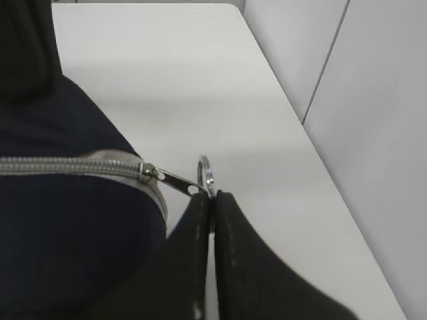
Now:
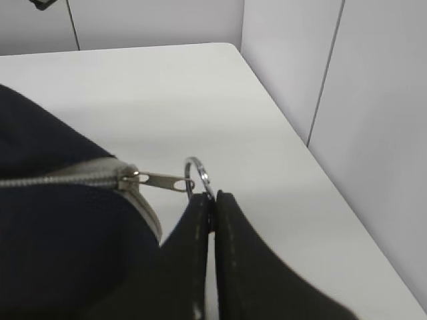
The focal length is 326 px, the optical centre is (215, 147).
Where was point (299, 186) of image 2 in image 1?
[291, 161]
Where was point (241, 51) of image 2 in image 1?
[244, 13]
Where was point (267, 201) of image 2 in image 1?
[259, 173]
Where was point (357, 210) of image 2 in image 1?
[342, 187]
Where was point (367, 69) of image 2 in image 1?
[370, 54]
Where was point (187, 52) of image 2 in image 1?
[188, 10]
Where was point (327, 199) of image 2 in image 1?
[316, 176]
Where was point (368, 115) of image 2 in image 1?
[365, 99]
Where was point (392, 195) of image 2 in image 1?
[377, 178]
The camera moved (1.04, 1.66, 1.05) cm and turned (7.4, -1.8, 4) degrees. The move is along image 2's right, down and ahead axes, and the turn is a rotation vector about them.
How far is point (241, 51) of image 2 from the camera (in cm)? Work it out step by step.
In image 1: (244, 13)
Lens distortion: small
With the camera's turn undone = (244, 13) rotated by (-7.4, 1.8, -4) degrees = (245, 58)
Parallax in y = 58 - 51 = 7 px, too small to triangulate
Depth ~ 83.2 cm
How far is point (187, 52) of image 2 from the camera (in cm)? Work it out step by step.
In image 1: (188, 10)
Lens distortion: small
With the camera's turn undone = (188, 10) rotated by (-7.4, 1.8, -4) degrees = (192, 59)
Parallax in y = 59 - 52 = 7 px, too small to triangulate
Depth ~ 74.9 cm
